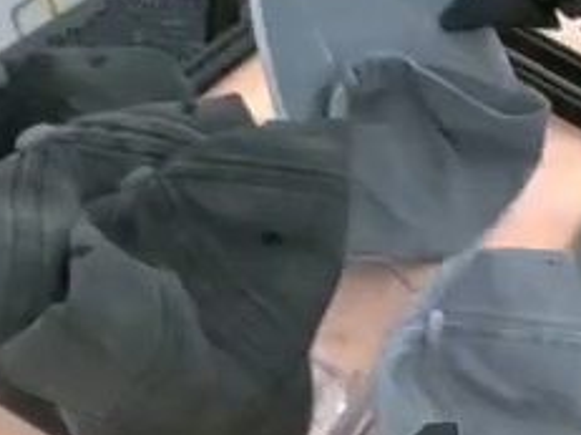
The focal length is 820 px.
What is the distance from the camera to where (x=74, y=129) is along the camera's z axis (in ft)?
1.302

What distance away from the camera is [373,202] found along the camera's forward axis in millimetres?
559

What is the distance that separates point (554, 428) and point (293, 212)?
0.161 meters

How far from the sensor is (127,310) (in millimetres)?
336

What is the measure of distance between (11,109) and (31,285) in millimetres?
127

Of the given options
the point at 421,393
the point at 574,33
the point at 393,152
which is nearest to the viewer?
the point at 421,393

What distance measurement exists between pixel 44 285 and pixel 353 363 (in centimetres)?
22.5

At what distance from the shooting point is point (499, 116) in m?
0.537

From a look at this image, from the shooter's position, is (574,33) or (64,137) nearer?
(64,137)

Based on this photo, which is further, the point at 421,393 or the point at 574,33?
the point at 574,33

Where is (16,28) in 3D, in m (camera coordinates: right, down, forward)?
(-0.588, -0.409, 2.004)

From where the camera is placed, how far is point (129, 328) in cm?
33.6

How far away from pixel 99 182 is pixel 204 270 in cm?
6.1

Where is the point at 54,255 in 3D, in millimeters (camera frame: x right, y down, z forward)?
(-94, 17, 356)

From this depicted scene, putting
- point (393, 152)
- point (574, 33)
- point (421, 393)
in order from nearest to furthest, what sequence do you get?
1. point (421, 393)
2. point (393, 152)
3. point (574, 33)

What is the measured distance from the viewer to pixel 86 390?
0.344 metres

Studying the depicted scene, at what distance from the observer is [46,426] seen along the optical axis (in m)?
0.374

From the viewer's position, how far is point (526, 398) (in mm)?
339

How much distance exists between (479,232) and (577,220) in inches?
4.35

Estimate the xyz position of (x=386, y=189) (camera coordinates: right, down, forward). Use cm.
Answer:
(6.6, -1.8, 55.8)

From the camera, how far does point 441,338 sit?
1.176 feet

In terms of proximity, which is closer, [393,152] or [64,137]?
[64,137]

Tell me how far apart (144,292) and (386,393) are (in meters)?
0.107
